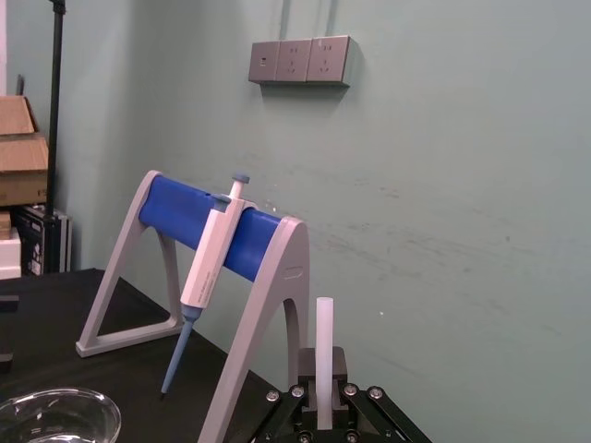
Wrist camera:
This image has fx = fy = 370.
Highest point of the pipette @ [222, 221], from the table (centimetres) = 27.5
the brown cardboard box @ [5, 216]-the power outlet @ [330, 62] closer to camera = power outlet
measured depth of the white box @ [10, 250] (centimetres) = 145.8
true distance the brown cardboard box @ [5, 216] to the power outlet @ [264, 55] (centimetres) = 137.1
